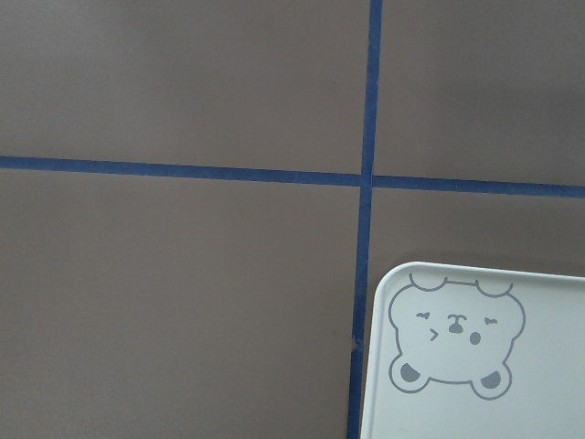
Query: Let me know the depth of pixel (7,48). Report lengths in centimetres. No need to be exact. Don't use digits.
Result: thirty-five centimetres
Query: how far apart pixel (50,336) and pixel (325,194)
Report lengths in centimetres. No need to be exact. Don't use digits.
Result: twenty-six centimetres
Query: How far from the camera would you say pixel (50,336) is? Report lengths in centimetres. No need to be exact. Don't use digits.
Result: thirty-five centimetres
